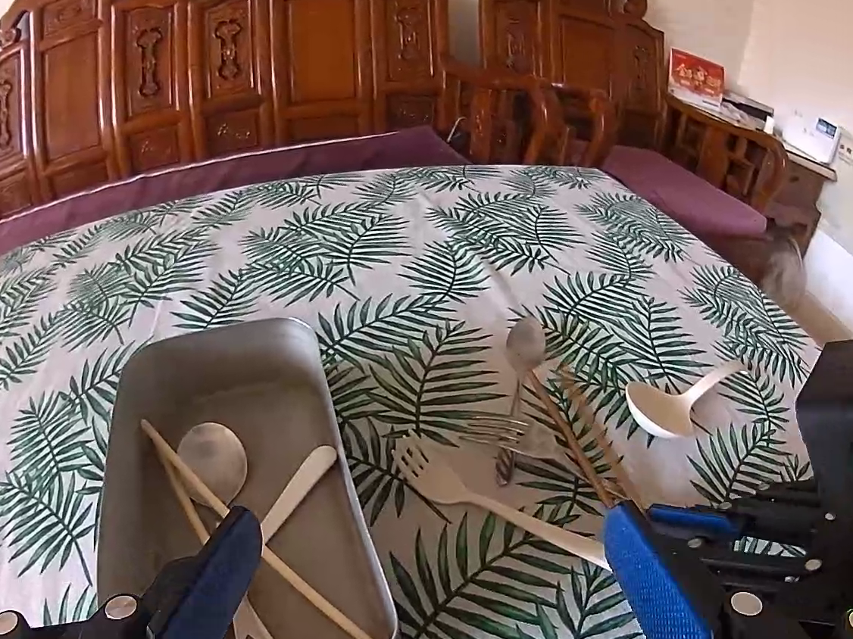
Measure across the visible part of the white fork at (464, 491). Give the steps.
Real span ~ 11.5 cm
Edges: (394, 451), (569, 553)
Apparent span = sqrt((569 - 394)**2 + (553 - 451)**2) = 203 px
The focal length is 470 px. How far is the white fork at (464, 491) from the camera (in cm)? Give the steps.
Distance = focal length * real span / apparent span = 470 * 11.5 / 203 = 26.6 cm
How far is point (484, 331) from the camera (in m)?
0.358
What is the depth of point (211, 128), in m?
0.974
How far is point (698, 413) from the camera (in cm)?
31.0
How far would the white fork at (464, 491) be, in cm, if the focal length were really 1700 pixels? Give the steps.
Distance = focal length * real span / apparent span = 1700 * 11.5 / 203 = 96.3 cm
